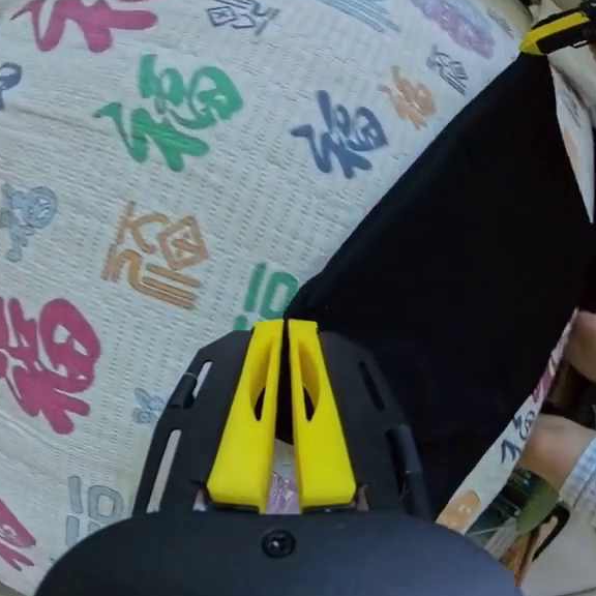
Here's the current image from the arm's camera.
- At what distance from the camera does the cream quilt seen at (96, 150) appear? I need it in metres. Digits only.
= 0.165
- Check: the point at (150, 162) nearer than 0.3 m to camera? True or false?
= true
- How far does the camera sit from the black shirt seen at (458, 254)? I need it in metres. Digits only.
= 0.263
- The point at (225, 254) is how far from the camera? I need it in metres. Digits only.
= 0.202
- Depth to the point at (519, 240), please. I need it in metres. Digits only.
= 0.286
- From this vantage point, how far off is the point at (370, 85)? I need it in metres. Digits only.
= 0.219
